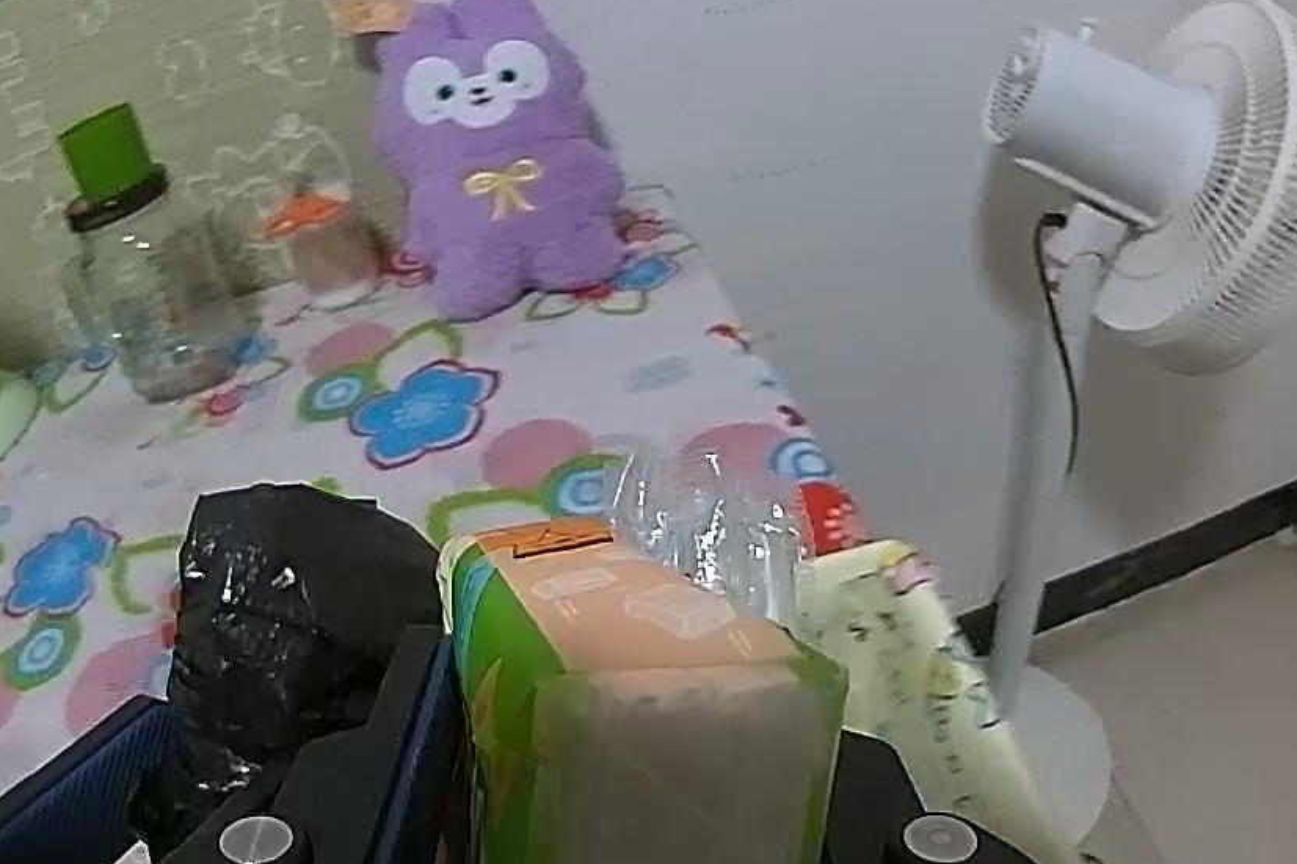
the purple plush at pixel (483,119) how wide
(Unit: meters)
Just about 0.126m.

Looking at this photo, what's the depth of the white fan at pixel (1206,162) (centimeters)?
Close to 55.1cm.

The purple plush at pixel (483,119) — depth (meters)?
It's about 0.568m away.

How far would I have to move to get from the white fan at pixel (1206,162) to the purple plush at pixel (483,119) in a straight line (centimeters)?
48.8cm

